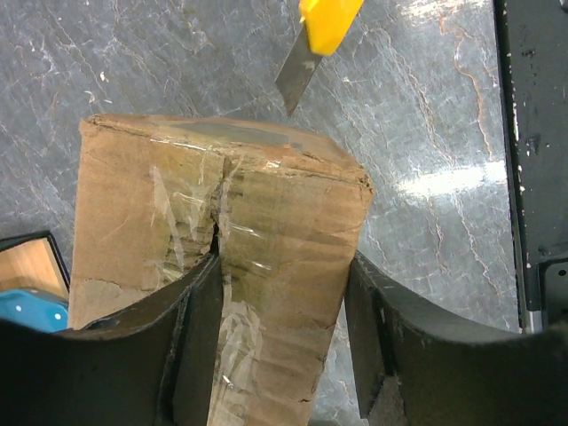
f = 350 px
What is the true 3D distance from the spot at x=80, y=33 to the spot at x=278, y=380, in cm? 36.2
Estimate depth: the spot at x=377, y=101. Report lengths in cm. 30.8
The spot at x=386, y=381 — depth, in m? 0.087
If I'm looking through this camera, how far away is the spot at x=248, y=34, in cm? 30.8
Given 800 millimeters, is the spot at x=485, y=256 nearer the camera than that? Yep
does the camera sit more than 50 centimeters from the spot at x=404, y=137 Nope
